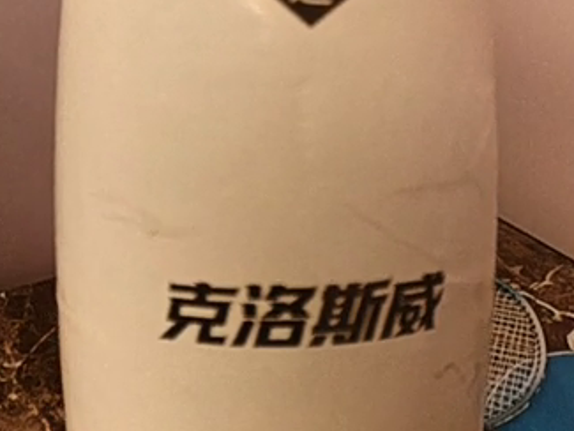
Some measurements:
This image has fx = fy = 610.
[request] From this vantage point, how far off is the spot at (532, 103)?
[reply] approximately 0.714m
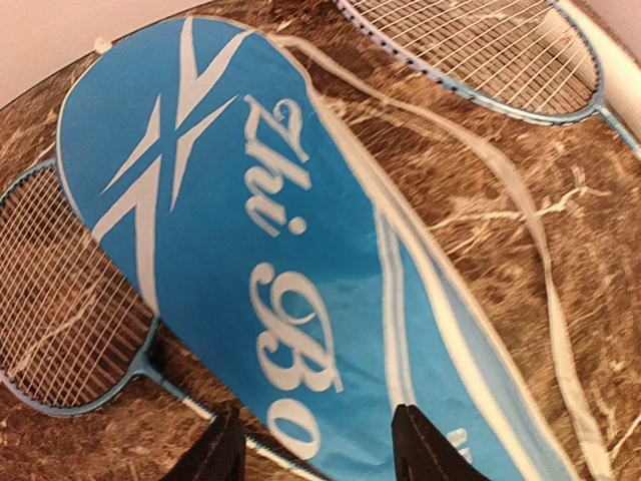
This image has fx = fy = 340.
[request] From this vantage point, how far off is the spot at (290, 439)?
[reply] approximately 0.184m
